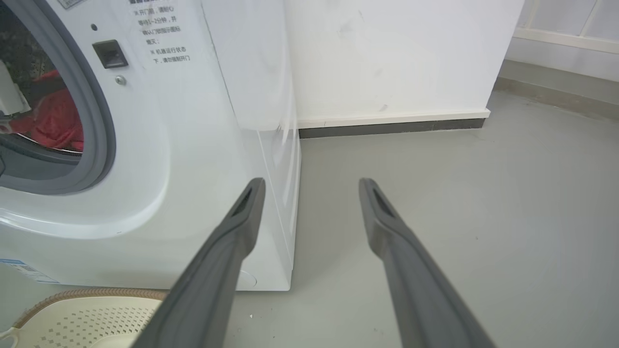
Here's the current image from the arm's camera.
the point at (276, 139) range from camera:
0.406 m
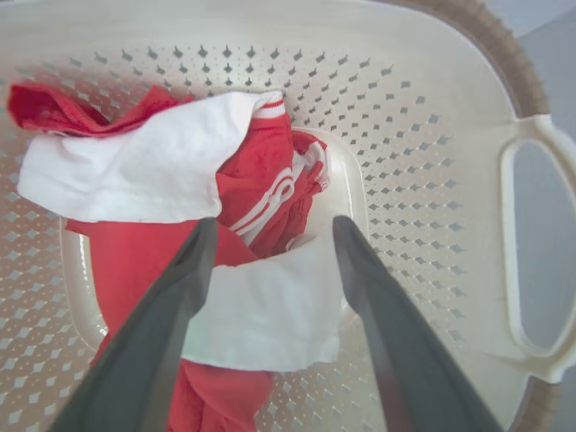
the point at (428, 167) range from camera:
0.195 m
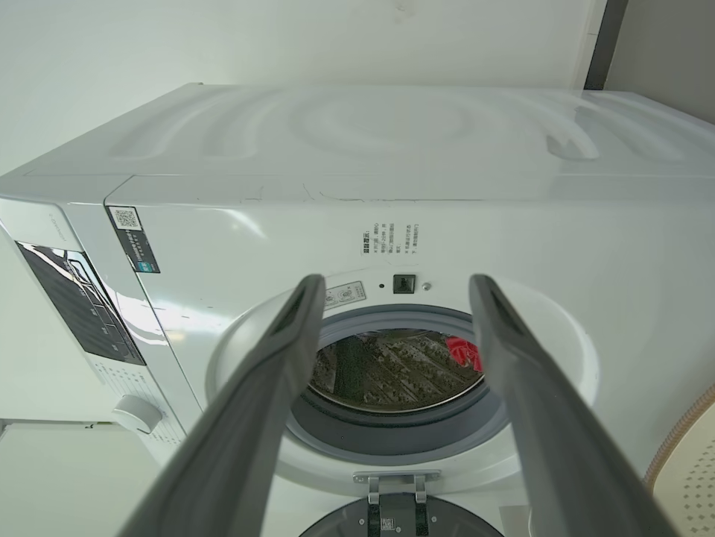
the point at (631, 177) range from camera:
0.318 m
